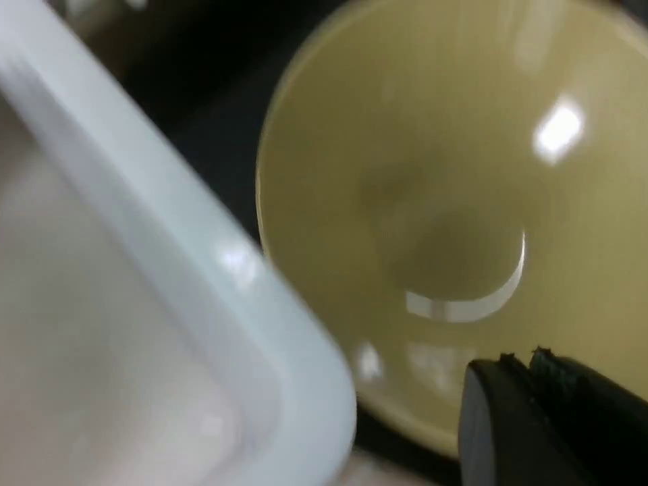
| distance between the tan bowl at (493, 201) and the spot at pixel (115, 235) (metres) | 0.22 |
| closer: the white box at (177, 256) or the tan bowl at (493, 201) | white box |
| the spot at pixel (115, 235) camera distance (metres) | 0.33 |
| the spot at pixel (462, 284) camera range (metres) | 0.35 |
